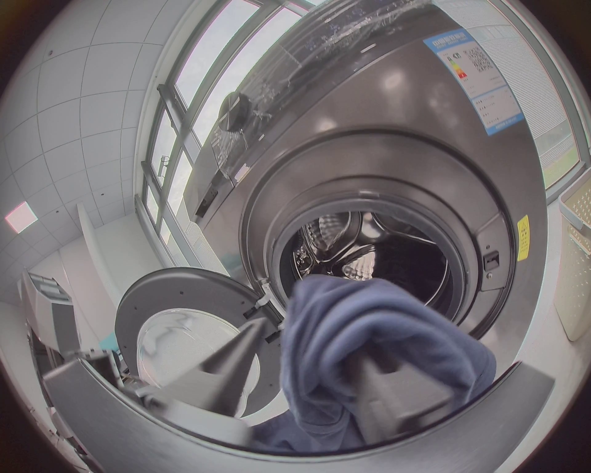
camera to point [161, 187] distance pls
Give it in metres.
Estimated at 2.098 m.
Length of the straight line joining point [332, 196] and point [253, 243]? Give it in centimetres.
roughly 17.7 cm
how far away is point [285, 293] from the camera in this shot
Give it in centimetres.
30.7 cm, roughly.
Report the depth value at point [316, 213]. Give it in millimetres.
Close to 201 mm.
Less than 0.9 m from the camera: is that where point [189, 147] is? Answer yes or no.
No.
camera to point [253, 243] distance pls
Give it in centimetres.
Looks like 29.6 cm.
